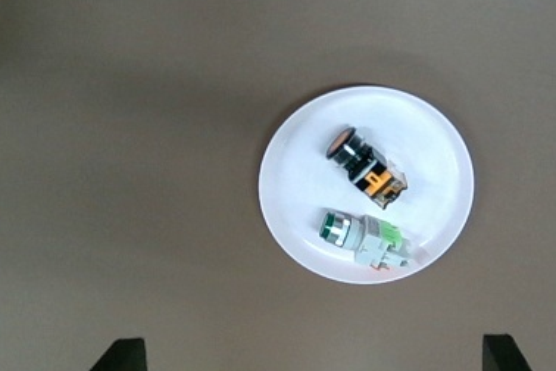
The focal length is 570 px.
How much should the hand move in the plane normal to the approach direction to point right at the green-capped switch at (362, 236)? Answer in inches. 0.9 inches right, 2.4 inches down
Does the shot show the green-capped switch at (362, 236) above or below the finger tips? above
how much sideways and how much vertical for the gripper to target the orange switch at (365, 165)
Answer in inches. 1.0 inches right, 0.2 inches up
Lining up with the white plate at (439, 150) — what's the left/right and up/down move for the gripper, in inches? 3.5 inches right, 0.5 inches up
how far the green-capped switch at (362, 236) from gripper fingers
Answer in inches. 12.9 inches
